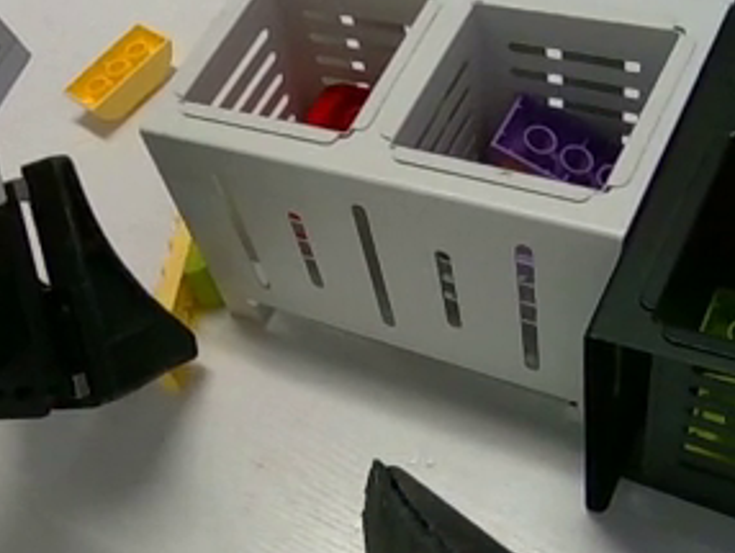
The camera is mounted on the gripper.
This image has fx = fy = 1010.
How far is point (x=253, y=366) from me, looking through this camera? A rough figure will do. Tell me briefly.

From the viewpoint of this photo, point (x=253, y=366) is 48 centimeters away.

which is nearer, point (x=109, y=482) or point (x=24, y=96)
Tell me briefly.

Between point (x=109, y=482) and point (x=24, y=96), the one closer to the camera is point (x=109, y=482).

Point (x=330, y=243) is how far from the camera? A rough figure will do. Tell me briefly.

The camera is separated from point (x=330, y=243) by 40 centimeters.

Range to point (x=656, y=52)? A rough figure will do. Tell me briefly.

Along the camera's viewing axis, point (x=656, y=52) is 38 centimeters out.

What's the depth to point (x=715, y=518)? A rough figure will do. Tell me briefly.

From the viewpoint of this photo, point (x=715, y=518) is 40 centimeters away.

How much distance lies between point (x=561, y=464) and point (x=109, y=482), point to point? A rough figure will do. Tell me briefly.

A string stretched from point (x=561, y=464) to point (x=109, y=482) would measure 20 centimeters.

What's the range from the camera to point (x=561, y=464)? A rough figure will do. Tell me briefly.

The camera sees point (x=561, y=464) at a depth of 42 centimeters.

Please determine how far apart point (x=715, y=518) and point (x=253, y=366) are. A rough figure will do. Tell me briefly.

The distance separating point (x=715, y=518) and point (x=253, y=366) is roughly 21 centimeters.

